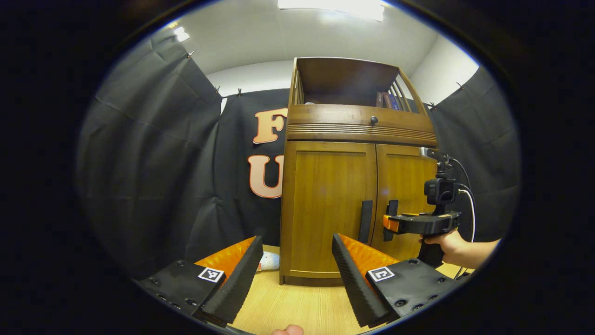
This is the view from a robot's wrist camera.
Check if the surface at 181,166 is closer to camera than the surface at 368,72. nope
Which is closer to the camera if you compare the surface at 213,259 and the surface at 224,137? the surface at 213,259
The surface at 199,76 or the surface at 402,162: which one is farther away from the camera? the surface at 199,76
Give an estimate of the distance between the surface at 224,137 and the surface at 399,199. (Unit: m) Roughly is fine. approximately 1.14 m
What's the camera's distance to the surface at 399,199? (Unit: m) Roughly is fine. approximately 0.36 m
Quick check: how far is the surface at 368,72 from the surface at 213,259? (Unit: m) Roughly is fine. approximately 0.97 m
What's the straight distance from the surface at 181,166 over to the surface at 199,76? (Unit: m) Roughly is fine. approximately 0.73 m
